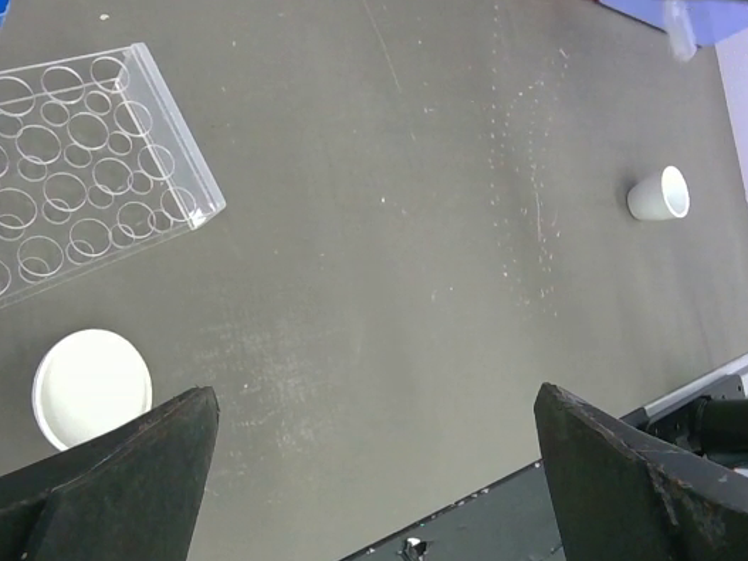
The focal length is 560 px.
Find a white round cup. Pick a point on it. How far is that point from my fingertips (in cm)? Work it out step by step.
Where the fingertips would meet: at (374, 400), depth: about 14.9 cm
White round cup: at (94, 384), depth: about 22.3 cm
Forward = object depth - fingertip depth = 22.3 - 14.9 = 7.4 cm
Right of the fingertips: about -11.3 cm
Down from the fingertips: about 0.3 cm
Straight-line distance = sqrt(forward^2 + right^2 + down^2) = sqrt(7.4^2 + (-11.3)^2 + 0.3^2) = 13.5 cm
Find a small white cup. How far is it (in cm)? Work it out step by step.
Position in the image: (657, 199)
Edge pixels: (631, 214), (686, 186)
Size in pixels = sqrt((686 - 631)^2 + (214 - 186)^2) = 62 px
Real size: about 5.2 cm
Distance from the camera = focal length * real size / size in pixels = 560 * 5.2 / 62 = 47.0 cm
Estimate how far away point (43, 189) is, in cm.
23.1
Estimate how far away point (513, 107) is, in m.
0.42
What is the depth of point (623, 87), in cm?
52.2
